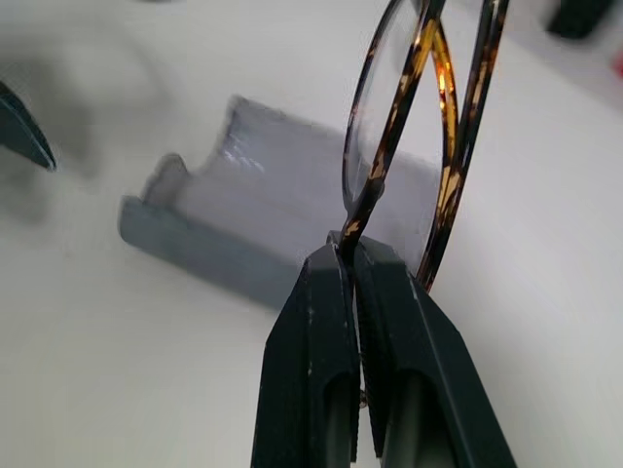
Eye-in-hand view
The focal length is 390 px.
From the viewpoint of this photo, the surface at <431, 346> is 62 millimeters away.
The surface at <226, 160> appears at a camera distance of 259 millimeters.
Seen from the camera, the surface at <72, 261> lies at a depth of 204 millimeters.
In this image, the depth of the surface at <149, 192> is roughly 236 millimeters.
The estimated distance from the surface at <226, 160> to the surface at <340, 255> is 192 millimeters.
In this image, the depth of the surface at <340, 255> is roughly 86 millimeters.
